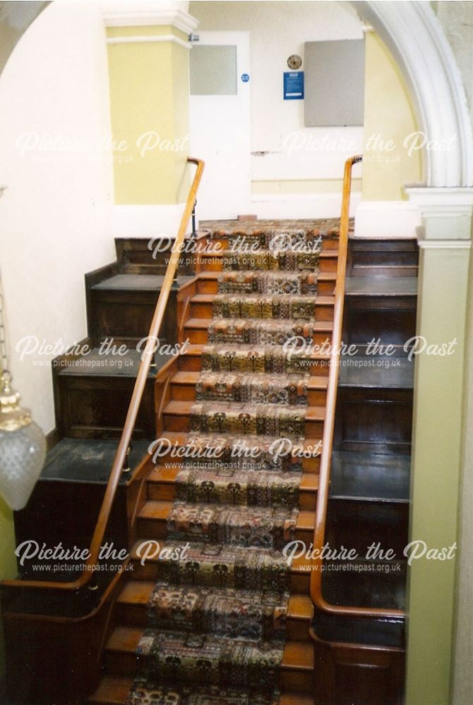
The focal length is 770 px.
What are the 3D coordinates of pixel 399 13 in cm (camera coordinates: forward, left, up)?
(300, -63, 132)

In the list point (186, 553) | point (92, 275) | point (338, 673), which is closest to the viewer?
point (338, 673)

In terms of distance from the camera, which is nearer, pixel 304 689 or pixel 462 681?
pixel 462 681

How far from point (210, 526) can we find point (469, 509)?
2380 mm

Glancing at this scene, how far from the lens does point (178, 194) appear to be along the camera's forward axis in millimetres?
7344

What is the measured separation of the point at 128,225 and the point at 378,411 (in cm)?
304

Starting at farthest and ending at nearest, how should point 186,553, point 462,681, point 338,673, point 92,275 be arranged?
1. point 92,275
2. point 186,553
3. point 338,673
4. point 462,681

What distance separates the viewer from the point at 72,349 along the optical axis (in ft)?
20.4

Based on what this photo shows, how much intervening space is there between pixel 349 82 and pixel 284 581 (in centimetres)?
621

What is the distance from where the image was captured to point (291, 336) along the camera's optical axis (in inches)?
250

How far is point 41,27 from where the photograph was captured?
18.0 ft

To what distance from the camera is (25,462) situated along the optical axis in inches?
94.2

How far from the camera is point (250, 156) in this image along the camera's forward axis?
9352mm

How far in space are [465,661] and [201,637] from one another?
6.56ft

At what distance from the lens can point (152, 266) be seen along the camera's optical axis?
7.21m

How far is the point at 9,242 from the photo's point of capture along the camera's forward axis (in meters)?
5.05

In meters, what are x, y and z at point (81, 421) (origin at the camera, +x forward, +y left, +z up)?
(6.03, 1.21, -0.54)

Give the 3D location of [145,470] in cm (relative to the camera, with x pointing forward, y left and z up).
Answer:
(559, 66, -86)

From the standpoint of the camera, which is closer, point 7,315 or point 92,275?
point 7,315

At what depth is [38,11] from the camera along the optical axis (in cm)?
334

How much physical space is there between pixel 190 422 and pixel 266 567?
140cm

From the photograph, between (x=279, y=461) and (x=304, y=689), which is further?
(x=279, y=461)

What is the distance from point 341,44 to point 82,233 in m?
4.36
